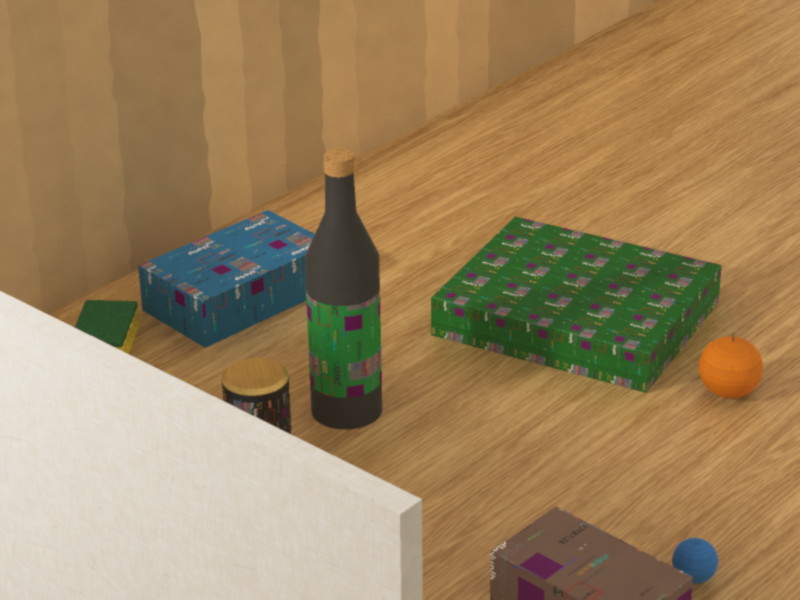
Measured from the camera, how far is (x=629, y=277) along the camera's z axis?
7.468 feet

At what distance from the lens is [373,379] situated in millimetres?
2094

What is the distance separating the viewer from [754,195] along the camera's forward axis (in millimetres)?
2556

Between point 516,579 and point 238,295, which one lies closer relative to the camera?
point 516,579

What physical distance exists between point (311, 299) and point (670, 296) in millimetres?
435

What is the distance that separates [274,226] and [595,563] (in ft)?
2.37

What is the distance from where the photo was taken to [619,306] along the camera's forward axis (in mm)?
2221

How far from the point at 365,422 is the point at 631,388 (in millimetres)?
293

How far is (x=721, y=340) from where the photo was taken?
84.13 inches

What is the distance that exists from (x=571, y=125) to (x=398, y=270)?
461 mm

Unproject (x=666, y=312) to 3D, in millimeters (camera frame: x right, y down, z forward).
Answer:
(292, 14, 2208)

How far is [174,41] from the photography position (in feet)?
7.66

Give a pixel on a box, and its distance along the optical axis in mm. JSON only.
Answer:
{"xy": [228, 278], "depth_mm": 2265}

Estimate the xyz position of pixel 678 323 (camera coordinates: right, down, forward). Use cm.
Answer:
(30.5, 2.6, 220.4)

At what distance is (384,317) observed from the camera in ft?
7.57

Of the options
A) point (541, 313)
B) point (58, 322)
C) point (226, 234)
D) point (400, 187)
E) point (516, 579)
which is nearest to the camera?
point (58, 322)

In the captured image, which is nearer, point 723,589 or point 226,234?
point 723,589

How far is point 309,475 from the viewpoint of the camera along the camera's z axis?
123.0 centimetres
